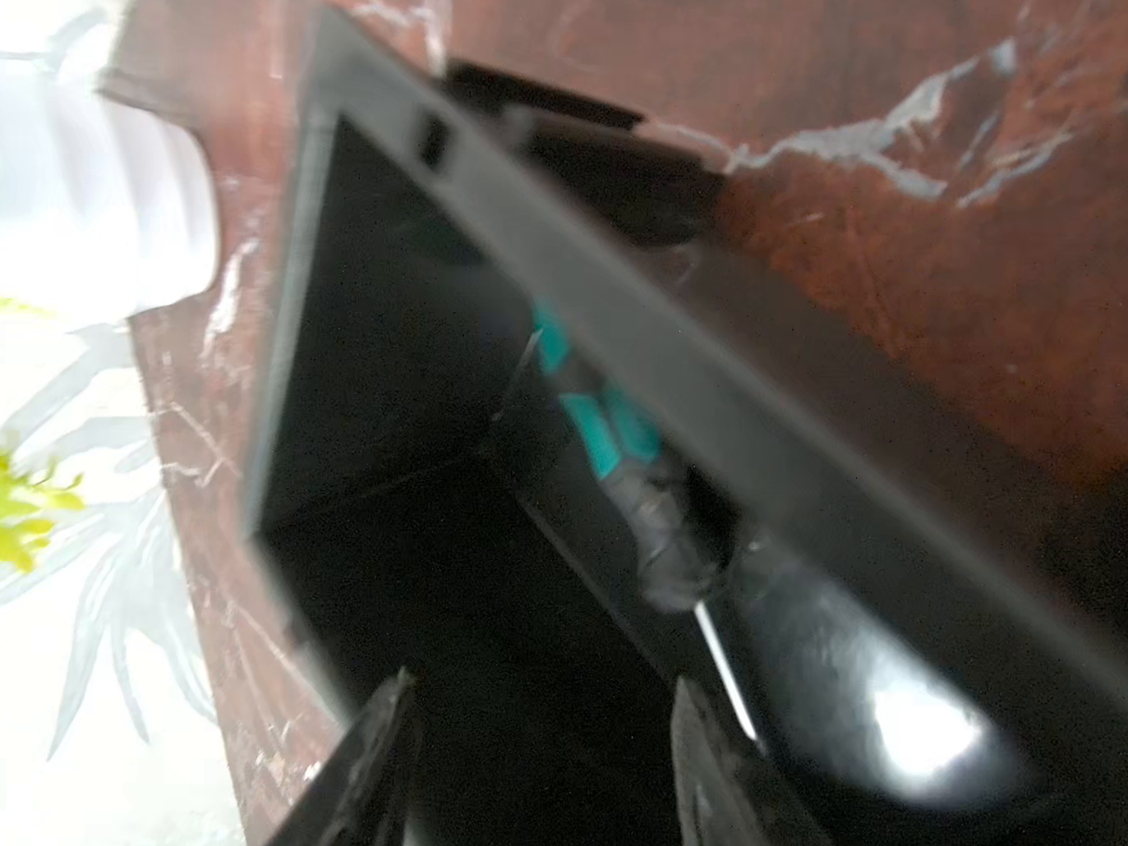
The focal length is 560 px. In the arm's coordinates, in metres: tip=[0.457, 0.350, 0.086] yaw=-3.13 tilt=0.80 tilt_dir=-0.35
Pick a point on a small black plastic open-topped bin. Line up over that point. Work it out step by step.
Small black plastic open-topped bin: at (478, 193)
Spot straight below the gripper: (676, 585)
Error right in the picture ≈ 0.002 m
Error up in the picture ≈ 0.076 m
Picture right, in the arm's axes = (cos(yaw), sin(yaw)) = (cos(-3.13), sin(-3.13)) = (-1.000, -0.012)
Picture up, in the arm's axes = (-sin(yaw), cos(yaw)) = (0.012, -1.000)
Move = error right × picture right + error up × picture up = 0.002 × (-1.000, -0.012) + 0.076 × (0.012, -1.000) = (-0.001, -0.076) m
Target = tip + move = (0.457, 0.350) + (-0.001, -0.076) = (0.456, 0.274) m
Distance to move = √((-0.001)² + (-0.076)²) = 0.076 m
Lined up before moving (within 0.02 m)? 0.076 ≥ 0.02, so no
